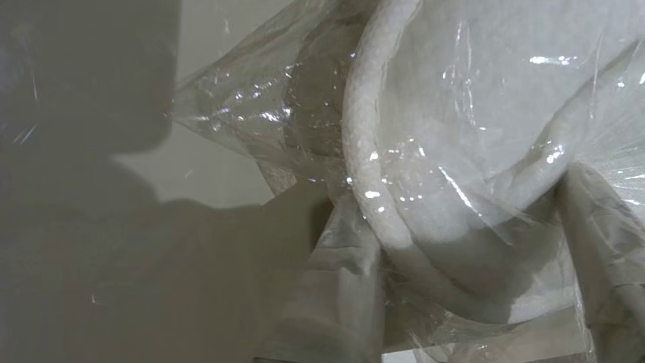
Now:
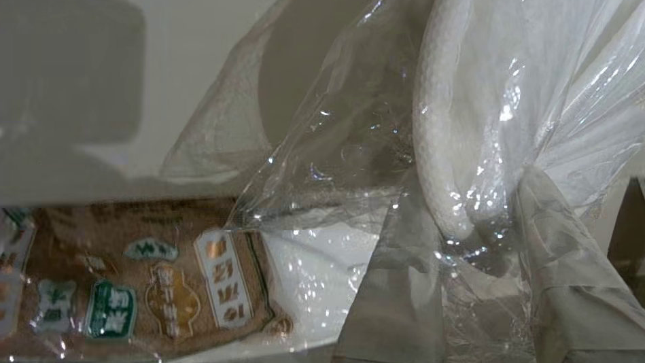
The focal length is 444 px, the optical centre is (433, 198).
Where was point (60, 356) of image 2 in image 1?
out of view
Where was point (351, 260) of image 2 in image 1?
hidden
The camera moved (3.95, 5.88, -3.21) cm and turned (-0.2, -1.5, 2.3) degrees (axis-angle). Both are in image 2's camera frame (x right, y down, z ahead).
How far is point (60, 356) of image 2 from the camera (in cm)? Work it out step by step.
Same point in image 1: out of view, so can't triangulate
Depth by eye: about 29.6 cm
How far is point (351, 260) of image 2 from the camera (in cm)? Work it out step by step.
Same point in image 1: hidden, so can't triangulate
Depth by eye: about 39.3 cm
